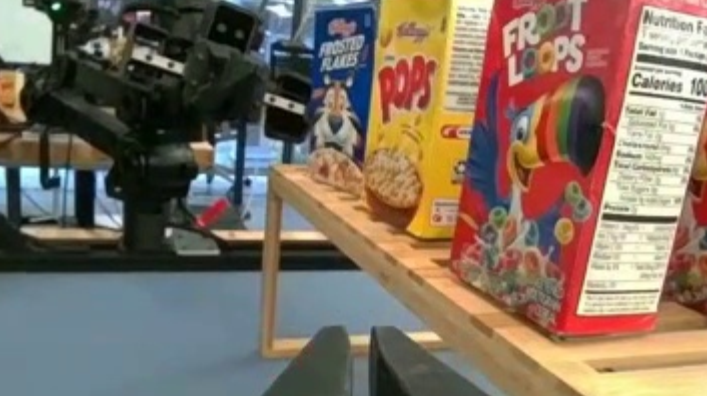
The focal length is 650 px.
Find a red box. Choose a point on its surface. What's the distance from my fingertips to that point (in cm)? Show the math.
Where the fingertips would meet: pixel (372, 359), depth ≈ 10.9 cm
Red box: pixel (609, 25), depth ≈ 20.6 cm
Forward = object depth - fingertip depth = 20.6 - 10.9 = 9.7 cm
Right of the fingertips ≈ 8.5 cm
Down from the fingertips ≈ -9.0 cm
Distance = √(forward² + right² + down²) = √(9.7² + 8.5² + (-9.0)²) = 15.7 cm
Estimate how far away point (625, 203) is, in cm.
21.6
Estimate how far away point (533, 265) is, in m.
0.239
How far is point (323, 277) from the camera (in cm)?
75.3
